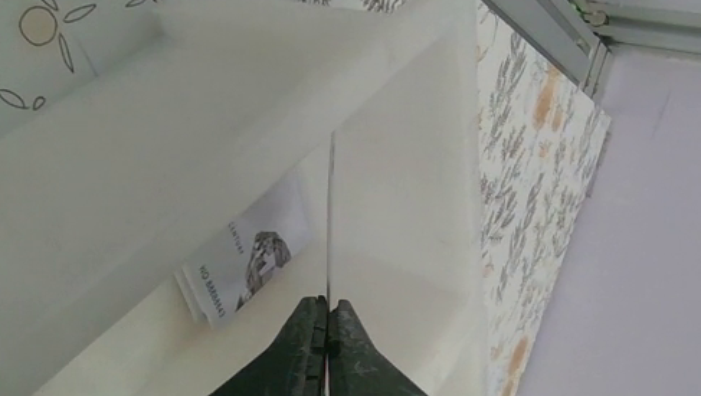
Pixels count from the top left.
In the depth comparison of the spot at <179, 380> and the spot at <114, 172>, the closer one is the spot at <114, 172>.
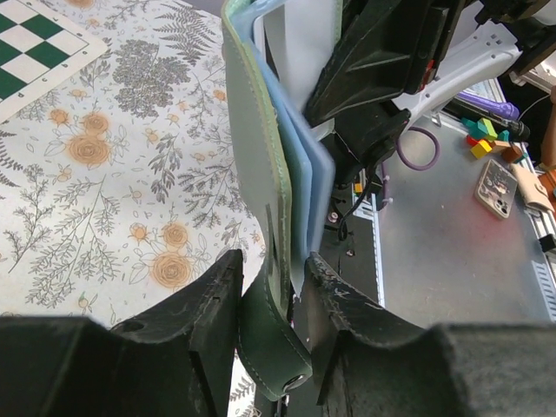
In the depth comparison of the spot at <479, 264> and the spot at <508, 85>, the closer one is the spot at <479, 264>.
